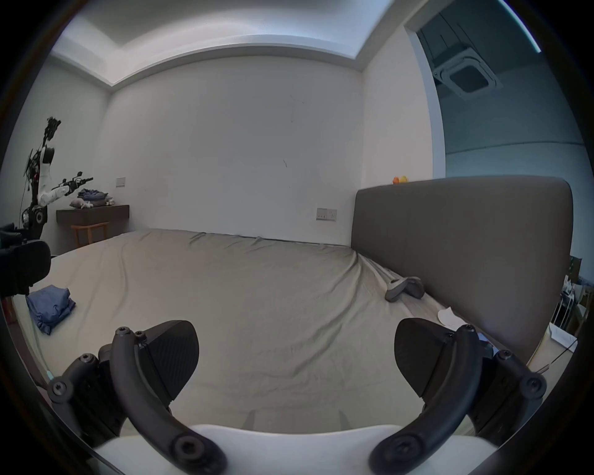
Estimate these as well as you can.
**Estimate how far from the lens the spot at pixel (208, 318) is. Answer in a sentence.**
The distance from the camera to the spot at pixel (208, 318) is 0.393 m.

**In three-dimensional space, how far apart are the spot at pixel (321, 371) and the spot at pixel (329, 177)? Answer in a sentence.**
The spot at pixel (321, 371) and the spot at pixel (329, 177) are 1.397 m apart.

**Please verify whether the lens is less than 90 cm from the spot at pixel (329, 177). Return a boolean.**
False

